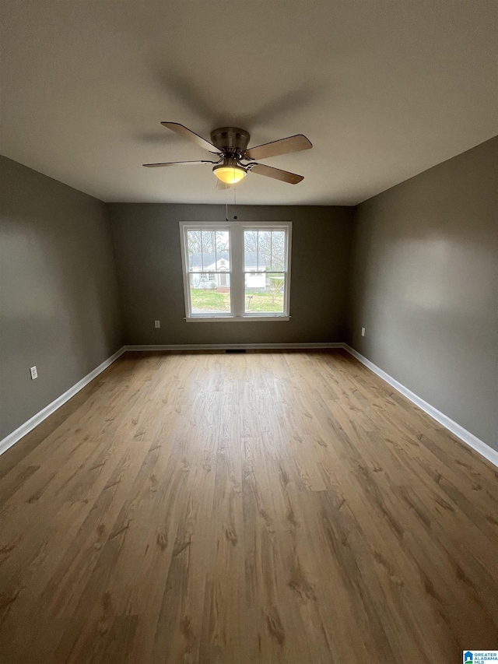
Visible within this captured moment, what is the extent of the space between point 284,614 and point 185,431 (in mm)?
1533

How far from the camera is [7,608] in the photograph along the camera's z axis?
1203 millimetres

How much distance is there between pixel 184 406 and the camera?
2.93 m

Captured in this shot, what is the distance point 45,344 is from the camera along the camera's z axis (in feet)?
9.05

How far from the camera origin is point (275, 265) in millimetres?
4633

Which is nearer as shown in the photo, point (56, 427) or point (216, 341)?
point (56, 427)

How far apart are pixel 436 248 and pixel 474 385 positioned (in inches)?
50.7

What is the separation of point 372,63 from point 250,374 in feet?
10.2

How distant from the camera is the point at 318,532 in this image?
154 cm

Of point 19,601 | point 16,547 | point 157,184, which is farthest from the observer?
point 157,184

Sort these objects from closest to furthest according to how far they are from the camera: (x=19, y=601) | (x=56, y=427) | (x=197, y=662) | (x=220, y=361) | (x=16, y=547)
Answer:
(x=197, y=662), (x=19, y=601), (x=16, y=547), (x=56, y=427), (x=220, y=361)

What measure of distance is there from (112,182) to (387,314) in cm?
360

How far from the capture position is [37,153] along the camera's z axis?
2219 millimetres

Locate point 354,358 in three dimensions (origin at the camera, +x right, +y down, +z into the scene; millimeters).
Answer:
(1662, 417, 4375)

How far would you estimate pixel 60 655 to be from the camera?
3.47 ft

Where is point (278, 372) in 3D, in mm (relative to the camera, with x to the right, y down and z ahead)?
(401, 557, 3818)

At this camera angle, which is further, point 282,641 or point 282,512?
point 282,512

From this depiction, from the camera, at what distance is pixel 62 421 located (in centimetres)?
267

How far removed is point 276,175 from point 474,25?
50.8 inches

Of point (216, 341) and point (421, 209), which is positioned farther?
point (216, 341)

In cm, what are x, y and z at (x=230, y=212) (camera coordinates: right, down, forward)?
(-29, -187, 434)

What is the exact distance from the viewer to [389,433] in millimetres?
2449

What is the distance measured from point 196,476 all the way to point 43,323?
2.14 meters
